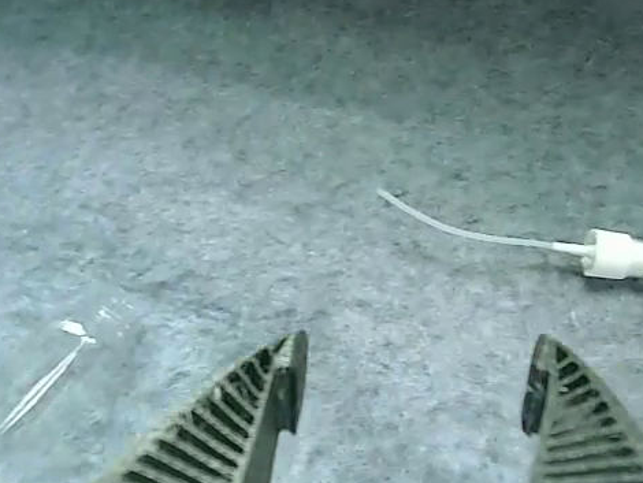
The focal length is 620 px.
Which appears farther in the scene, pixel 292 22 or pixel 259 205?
pixel 292 22

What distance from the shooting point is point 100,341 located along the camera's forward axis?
1.039ft

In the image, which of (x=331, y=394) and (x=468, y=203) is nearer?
(x=331, y=394)

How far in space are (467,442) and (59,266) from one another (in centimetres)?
22.8

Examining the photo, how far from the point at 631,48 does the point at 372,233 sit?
0.626 feet

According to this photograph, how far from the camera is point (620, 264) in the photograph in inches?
11.13

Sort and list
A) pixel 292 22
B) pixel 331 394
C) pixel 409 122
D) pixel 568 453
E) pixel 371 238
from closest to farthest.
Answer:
pixel 568 453 → pixel 331 394 → pixel 371 238 → pixel 409 122 → pixel 292 22

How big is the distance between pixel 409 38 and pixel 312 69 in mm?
63

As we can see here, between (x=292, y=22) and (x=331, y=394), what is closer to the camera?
(x=331, y=394)

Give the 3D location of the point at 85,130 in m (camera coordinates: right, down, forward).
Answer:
(-0.140, -0.066, 0.377)

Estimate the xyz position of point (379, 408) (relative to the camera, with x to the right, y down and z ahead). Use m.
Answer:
(0.027, 0.077, 0.283)

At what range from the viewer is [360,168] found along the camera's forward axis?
0.341 metres

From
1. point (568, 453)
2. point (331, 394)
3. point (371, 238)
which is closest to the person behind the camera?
point (568, 453)

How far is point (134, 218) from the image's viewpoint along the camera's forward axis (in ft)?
1.130

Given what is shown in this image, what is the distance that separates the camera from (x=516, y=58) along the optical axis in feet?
1.182

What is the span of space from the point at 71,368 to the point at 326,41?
0.236 meters

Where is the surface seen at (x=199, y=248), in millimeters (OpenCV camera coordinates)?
(-65, 4, 332)

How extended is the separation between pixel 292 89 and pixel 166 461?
305 millimetres

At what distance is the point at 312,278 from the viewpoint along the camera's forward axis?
31.6cm

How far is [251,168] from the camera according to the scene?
0.350 metres

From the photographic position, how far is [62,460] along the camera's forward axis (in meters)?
0.294

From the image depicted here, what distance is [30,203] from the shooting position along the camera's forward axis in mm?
358

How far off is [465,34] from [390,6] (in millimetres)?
53
